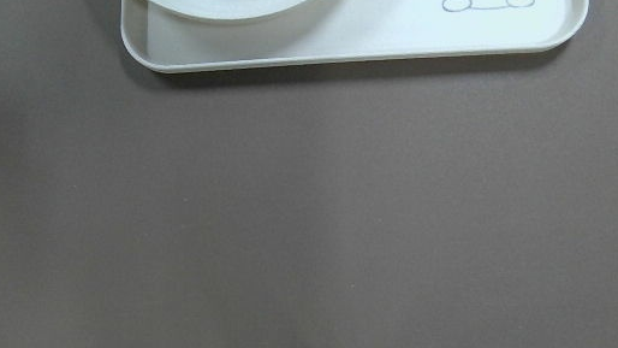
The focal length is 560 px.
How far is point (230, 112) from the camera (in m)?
0.370
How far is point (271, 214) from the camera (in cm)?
35.7
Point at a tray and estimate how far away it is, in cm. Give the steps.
Pixel: (388, 11)
Edge pixels: (121, 26), (588, 0)
Size in pixels = √((588 − 121)² + (26 − 0)²) = 468 px
Real size ≈ 30.4 cm
Distance = focal length × real size / size in pixels = 560 × 30.4 / 468 = 36.4 cm
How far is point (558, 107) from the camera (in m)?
0.350
